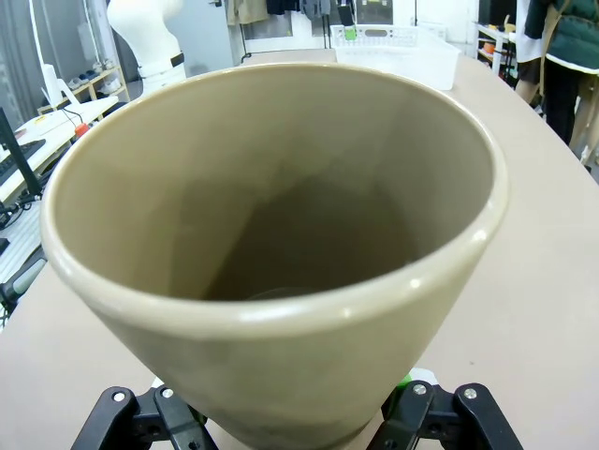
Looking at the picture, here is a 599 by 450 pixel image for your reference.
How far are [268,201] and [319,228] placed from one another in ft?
0.070

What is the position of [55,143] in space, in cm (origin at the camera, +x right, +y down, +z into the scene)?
(-68.8, -26.1, 75.1)

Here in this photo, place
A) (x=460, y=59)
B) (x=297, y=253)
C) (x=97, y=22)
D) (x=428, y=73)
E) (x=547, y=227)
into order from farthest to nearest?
1. (x=97, y=22)
2. (x=460, y=59)
3. (x=428, y=73)
4. (x=547, y=227)
5. (x=297, y=253)

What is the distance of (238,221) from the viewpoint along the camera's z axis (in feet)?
0.394

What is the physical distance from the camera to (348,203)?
0.114 meters

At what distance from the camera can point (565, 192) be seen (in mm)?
285

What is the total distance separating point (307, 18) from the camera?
311.9 cm

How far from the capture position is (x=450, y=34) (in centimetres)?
291.6

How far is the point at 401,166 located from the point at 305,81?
38 millimetres

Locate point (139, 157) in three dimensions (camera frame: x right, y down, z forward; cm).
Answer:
(-4.4, -2.2, 8.5)

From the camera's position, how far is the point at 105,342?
0.205m

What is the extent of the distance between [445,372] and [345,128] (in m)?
0.151

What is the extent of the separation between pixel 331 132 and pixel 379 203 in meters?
0.027

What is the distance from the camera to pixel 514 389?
15.7 cm

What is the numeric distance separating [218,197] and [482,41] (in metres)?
3.335

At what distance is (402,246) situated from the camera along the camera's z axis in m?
0.104

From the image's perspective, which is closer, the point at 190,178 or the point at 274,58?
the point at 190,178

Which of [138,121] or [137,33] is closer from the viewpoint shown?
[138,121]

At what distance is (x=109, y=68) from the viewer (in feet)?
8.297

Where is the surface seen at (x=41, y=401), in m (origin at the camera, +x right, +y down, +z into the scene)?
(-0.182, 0.115, 0.167)

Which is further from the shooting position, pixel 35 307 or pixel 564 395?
pixel 35 307

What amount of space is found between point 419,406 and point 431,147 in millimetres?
71

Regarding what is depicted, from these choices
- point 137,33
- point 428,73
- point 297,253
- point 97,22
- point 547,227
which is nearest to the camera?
point 297,253
